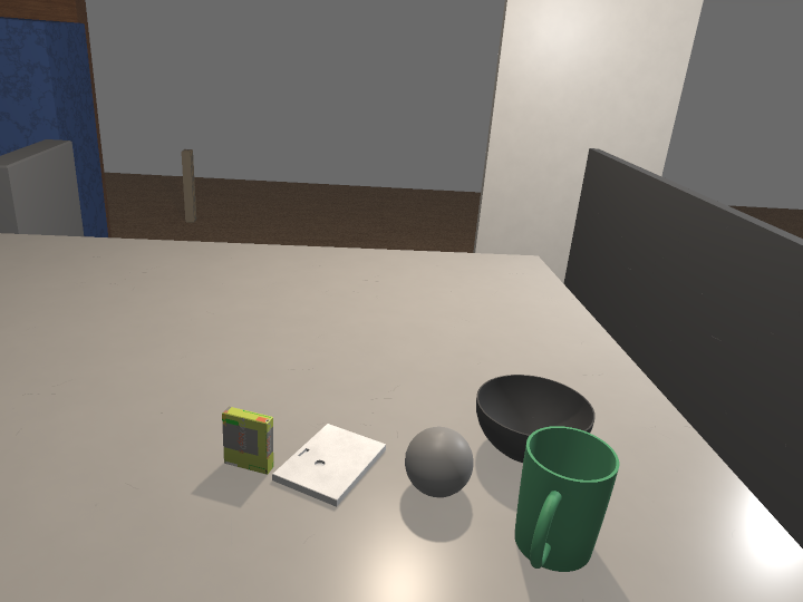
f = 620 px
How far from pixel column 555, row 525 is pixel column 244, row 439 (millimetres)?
301 mm.

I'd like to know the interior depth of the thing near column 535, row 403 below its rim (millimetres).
57 mm.

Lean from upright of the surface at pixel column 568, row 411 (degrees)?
24°.

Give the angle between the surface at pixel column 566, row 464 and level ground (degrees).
88°.

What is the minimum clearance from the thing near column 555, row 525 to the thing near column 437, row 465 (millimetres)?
51 mm.

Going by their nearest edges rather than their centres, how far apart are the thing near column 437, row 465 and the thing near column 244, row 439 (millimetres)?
132 mm.

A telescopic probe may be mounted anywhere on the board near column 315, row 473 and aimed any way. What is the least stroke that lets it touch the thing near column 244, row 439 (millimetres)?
9 mm.

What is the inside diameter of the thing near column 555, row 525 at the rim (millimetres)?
72 mm.

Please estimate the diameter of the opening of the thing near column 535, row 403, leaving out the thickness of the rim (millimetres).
122 mm.

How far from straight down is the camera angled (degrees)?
67°.

